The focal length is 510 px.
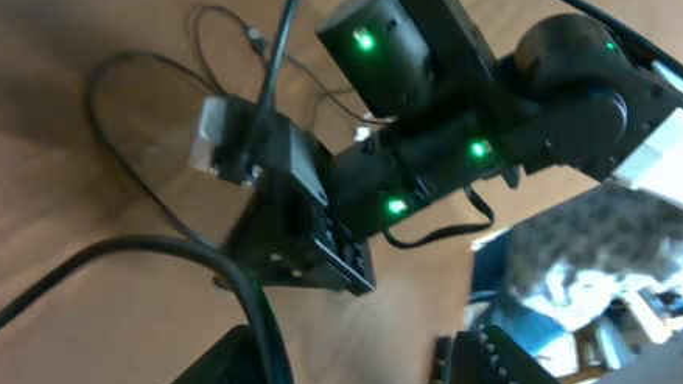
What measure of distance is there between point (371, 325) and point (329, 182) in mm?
343

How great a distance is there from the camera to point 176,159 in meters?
0.48

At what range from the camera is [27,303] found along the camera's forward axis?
12.78 inches

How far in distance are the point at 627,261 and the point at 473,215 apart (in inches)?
18.61

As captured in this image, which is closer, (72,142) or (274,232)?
(274,232)

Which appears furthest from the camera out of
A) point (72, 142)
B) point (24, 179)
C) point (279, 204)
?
point (72, 142)

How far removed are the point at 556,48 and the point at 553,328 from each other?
1330mm

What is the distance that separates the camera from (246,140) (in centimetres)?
27.2

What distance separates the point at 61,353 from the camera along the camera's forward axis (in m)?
0.33

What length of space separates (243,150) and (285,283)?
4.63 inches

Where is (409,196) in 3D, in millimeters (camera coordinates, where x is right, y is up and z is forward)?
(40, -3, 293)

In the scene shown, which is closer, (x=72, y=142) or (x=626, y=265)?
(x=72, y=142)

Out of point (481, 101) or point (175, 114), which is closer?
point (481, 101)

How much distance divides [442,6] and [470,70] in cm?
3.5

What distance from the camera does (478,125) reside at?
0.888ft

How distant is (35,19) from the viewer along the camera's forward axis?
0.42 metres

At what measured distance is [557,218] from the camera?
4.337 feet

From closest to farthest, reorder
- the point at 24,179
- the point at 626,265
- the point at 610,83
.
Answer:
the point at 610,83 < the point at 24,179 < the point at 626,265

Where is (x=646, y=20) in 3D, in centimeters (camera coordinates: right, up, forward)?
(47.8, 26.8, 75.5)

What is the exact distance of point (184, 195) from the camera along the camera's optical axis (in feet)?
1.54

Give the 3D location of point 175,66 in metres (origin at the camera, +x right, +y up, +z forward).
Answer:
(-0.174, 0.133, 0.535)

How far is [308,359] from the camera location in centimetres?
50.2

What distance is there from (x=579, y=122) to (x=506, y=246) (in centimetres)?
131.8
